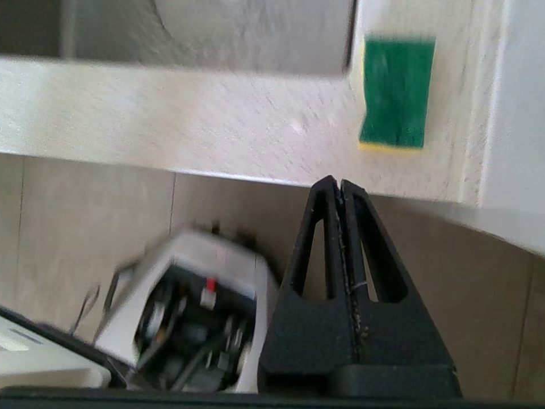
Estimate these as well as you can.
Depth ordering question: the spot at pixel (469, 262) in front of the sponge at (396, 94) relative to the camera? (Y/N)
N
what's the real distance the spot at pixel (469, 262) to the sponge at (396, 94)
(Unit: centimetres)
123.5 centimetres
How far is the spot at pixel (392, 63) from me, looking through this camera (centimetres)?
32.5 centimetres
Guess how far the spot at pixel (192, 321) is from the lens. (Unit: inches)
44.8 inches
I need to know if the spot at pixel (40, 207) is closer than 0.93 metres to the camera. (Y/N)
N
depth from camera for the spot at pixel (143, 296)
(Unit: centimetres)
115.7 centimetres
